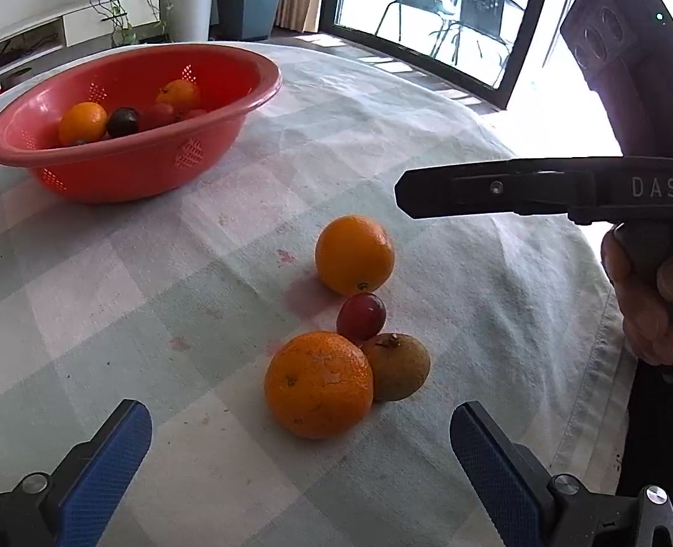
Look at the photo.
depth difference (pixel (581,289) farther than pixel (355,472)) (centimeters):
9.1
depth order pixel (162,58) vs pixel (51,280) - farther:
pixel (162,58)
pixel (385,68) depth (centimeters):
190.4
